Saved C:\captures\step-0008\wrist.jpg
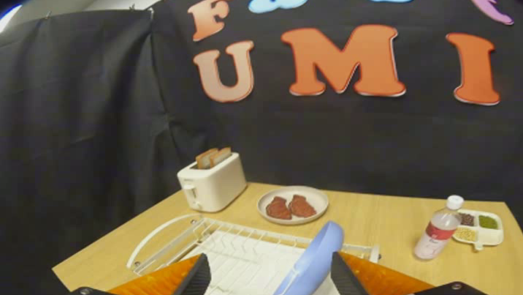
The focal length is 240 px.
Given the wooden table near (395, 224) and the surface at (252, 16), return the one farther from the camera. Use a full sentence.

In this photo, of the wooden table near (395, 224) and the surface at (252, 16), the more distant one is the surface at (252, 16).

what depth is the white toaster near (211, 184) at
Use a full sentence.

In camera coordinates, the white toaster near (211, 184) has a depth of 0.636 m.

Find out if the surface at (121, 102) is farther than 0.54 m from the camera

Yes

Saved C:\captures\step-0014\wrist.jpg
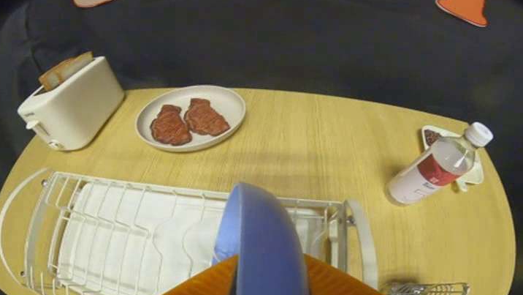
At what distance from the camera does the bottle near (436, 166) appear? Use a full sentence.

The distance between the camera and the bottle near (436, 166) comes out to 0.221 m.

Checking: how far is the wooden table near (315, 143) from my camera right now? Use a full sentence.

The range from the camera to the wooden table near (315, 143) is 0.379 m.

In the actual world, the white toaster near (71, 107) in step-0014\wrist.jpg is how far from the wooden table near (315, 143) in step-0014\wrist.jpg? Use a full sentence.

The Euclidean distance from the white toaster near (71, 107) in step-0014\wrist.jpg to the wooden table near (315, 143) in step-0014\wrist.jpg measures 0.430 m.

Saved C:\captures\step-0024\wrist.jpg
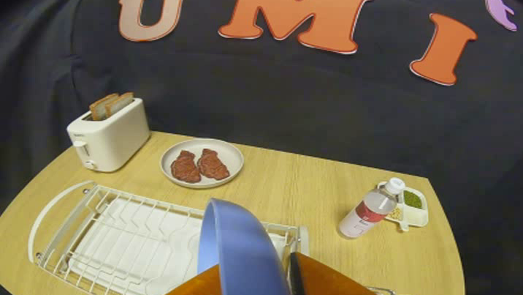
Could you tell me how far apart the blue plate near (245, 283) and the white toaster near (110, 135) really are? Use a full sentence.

The segment joining the blue plate near (245, 283) and the white toaster near (110, 135) has a length of 0.509 m.

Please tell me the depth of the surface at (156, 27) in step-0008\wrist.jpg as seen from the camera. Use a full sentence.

Looking through the camera, the surface at (156, 27) in step-0008\wrist.jpg is about 0.944 m away.

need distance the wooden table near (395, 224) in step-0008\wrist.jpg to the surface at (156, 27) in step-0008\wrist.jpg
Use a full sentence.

The surface at (156, 27) in step-0008\wrist.jpg lies at a distance from the wooden table near (395, 224) in step-0008\wrist.jpg of about 1.299 m.

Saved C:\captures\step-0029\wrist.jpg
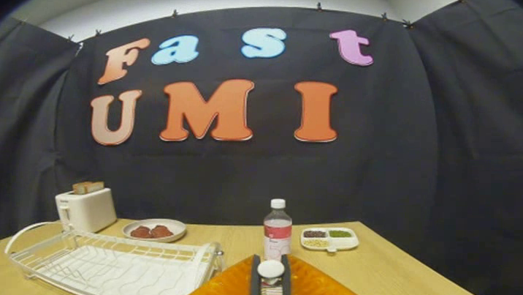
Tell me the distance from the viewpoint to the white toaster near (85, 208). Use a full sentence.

The camera is separated from the white toaster near (85, 208) by 0.543 m.

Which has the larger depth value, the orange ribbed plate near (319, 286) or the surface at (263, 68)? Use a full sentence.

Comparing how far the orange ribbed plate near (319, 286) and the surface at (263, 68) are from the camera, the farther is the surface at (263, 68).

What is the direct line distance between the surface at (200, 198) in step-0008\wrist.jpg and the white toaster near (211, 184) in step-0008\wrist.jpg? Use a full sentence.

As the crow flies, the surface at (200, 198) in step-0008\wrist.jpg to the white toaster near (211, 184) in step-0008\wrist.jpg is 0.059 m.

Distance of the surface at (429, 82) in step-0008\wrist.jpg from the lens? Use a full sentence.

Seen from the camera, the surface at (429, 82) in step-0008\wrist.jpg lies at a depth of 0.505 m.

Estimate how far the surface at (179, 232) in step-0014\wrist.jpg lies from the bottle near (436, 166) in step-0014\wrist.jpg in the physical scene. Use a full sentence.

From the bottle near (436, 166) in step-0014\wrist.jpg to the surface at (179, 232) in step-0014\wrist.jpg it is 0.328 m.

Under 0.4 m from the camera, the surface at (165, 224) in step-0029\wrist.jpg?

No

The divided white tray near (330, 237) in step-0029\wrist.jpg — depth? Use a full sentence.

The range from the camera to the divided white tray near (330, 237) in step-0029\wrist.jpg is 0.587 m.

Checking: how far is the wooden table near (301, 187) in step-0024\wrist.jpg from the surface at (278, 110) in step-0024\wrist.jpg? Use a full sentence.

The distance from the wooden table near (301, 187) in step-0024\wrist.jpg to the surface at (278, 110) in step-0024\wrist.jpg is 0.248 m.

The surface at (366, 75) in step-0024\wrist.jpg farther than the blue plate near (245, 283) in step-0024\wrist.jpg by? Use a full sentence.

The front-to-back separation from the blue plate near (245, 283) in step-0024\wrist.jpg back to the surface at (366, 75) in step-0024\wrist.jpg is 0.446 m.

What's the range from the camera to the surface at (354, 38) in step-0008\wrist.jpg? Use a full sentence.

The depth of the surface at (354, 38) in step-0008\wrist.jpg is 0.571 m.

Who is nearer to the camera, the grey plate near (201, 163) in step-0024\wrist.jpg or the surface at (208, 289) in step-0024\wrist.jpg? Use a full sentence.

Comparing how far the grey plate near (201, 163) in step-0024\wrist.jpg and the surface at (208, 289) in step-0024\wrist.jpg are from the camera, the nearer is the surface at (208, 289) in step-0024\wrist.jpg.

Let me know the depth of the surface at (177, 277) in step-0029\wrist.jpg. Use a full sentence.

From the lens, the surface at (177, 277) in step-0029\wrist.jpg is about 0.376 m away.

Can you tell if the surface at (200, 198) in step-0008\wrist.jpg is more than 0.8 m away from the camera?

No

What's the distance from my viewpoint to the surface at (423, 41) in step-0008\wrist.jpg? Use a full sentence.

In camera coordinates, the surface at (423, 41) in step-0008\wrist.jpg has a depth of 0.473 m.

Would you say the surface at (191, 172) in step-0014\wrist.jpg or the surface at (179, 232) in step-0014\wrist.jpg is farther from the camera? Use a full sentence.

Between the surface at (191, 172) in step-0014\wrist.jpg and the surface at (179, 232) in step-0014\wrist.jpg, the greater distance from the camera belongs to the surface at (191, 172) in step-0014\wrist.jpg.

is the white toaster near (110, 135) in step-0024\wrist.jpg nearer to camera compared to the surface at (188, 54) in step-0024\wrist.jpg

Yes

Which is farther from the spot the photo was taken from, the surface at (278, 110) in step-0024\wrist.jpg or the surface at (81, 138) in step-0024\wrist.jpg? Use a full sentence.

Between the surface at (278, 110) in step-0024\wrist.jpg and the surface at (81, 138) in step-0024\wrist.jpg, the greater distance from the camera belongs to the surface at (278, 110) in step-0024\wrist.jpg.

